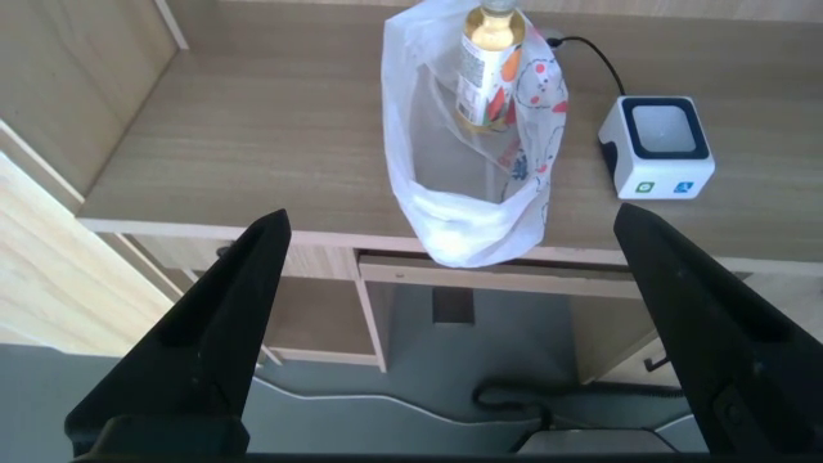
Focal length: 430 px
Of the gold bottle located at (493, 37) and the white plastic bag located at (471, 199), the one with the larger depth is the gold bottle.
